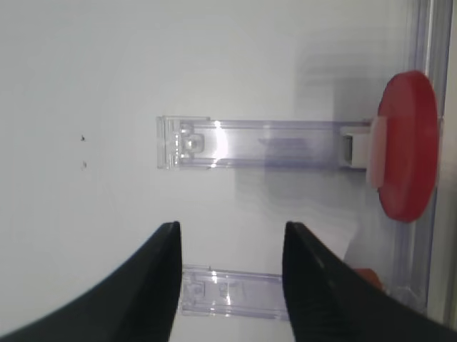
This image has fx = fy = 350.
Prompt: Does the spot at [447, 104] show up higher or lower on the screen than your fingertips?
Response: higher

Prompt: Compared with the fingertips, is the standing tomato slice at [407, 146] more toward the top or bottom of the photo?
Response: top

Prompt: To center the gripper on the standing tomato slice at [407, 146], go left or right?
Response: right

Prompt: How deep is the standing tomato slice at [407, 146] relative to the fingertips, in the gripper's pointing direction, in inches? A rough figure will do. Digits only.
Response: 2

